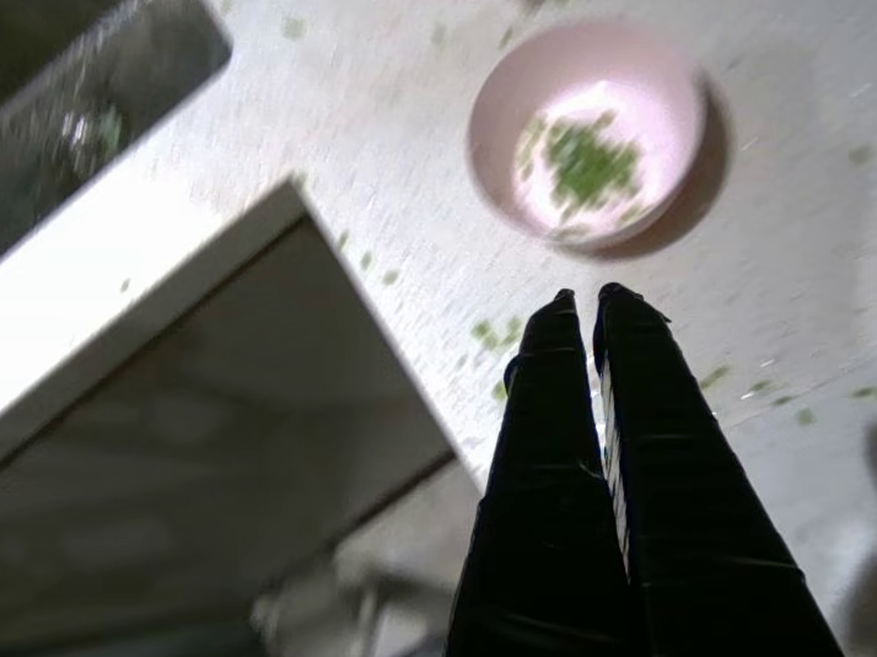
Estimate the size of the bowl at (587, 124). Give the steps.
True size ≈ 11.2 cm
Edges: (533, 233), (635, 28)
Apparent size = √((635 − 533)² + (233 − 28)²) = 229 px
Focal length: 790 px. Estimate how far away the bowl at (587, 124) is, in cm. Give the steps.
Distance from the camera = focal length × true size ÷ apparent size = 790 × 11.2 ÷ 229 = 38.6 cm
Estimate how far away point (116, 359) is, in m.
0.534
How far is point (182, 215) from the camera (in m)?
0.502
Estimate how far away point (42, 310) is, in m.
0.524
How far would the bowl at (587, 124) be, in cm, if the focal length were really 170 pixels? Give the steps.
Distance from the camera = focal length × true size ÷ apparent size = 170 × 11.2 ÷ 229 = 8.3 cm
